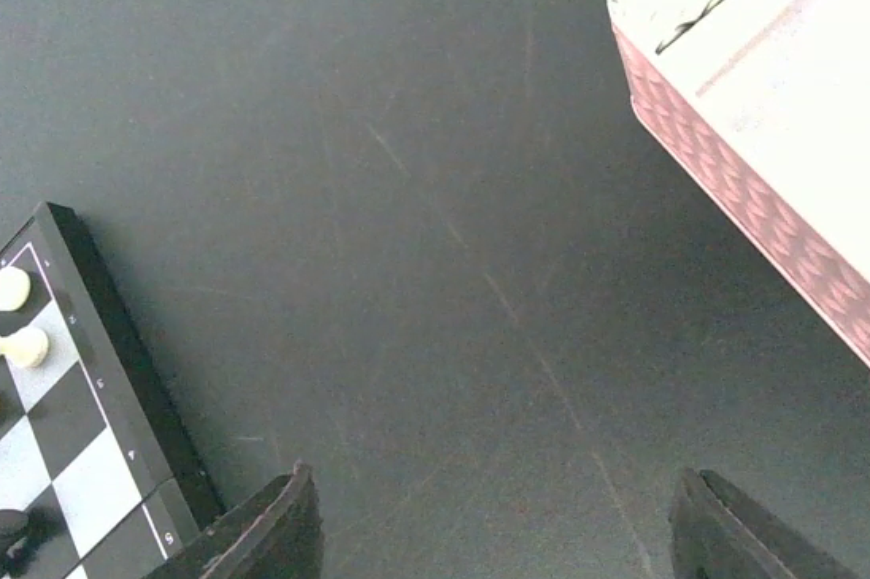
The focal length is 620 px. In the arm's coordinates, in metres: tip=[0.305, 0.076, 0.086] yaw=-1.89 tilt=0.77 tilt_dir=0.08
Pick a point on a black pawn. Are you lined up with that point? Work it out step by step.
Black pawn: at (2, 527)
Going straight down, the gripper lands at: (596, 479)
Gap right in the picture ≈ -0.201 m
Gap up in the picture ≈ -0.020 m
Picture right, in the arm's axes = (cos(yaw), sin(yaw)) = (cos(-1.89), sin(-1.89)) = (-0.314, -0.949)
Picture up, in the arm's axes = (-sin(yaw), cos(yaw)) = (0.949, -0.314)
Move = gap right × picture right + gap up × picture up = -0.201 × (-0.314, -0.949) + (-0.020) × (0.949, -0.314) = (0.044, 0.197) m
Goal = tip + move = (0.305, 0.076) + (0.044, 0.197) = (0.349, 0.273) m
Distance to move = √(0.044² + 0.197²) = 0.202 m
Lined up (within 0.02 m)? 0.202 ≥ 0.02, so no
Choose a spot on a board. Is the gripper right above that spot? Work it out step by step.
Board: at (88, 451)
Going straight down, the gripper lands at: (596, 479)
Gap right in the picture ≈ -0.177 m
Gap up in the picture ≈ 0.005 m
Picture right, in the arm's axes = (cos(yaw), sin(yaw)) = (cos(-1.89), sin(-1.89)) = (-0.314, -0.949)
Picture up, in the arm's axes = (-sin(yaw), cos(yaw)) = (0.949, -0.314)
Move = gap right × picture right + gap up × picture up = -0.177 × (-0.314, -0.949) + 0.005 × (0.949, -0.314) = (0.060, 0.166) m
Goal = tip + move = (0.305, 0.076) + (0.060, 0.166) = (0.365, 0.242) m
Distance to move = √(0.060² + 0.166²) = 0.177 m
Lined up (within 0.02 m)? 0.177 ≥ 0.02, so no
